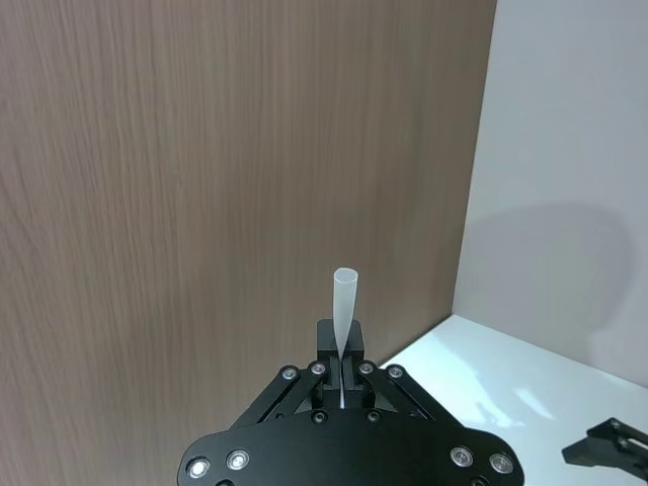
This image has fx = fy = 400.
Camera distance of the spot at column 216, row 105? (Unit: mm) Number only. 322
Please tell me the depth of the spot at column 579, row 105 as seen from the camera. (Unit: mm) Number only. 555
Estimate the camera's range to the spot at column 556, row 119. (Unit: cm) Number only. 58.2
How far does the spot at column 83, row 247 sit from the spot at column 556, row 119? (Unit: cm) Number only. 62.4
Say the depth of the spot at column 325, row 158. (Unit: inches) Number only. 16.9
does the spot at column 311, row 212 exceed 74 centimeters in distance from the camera No
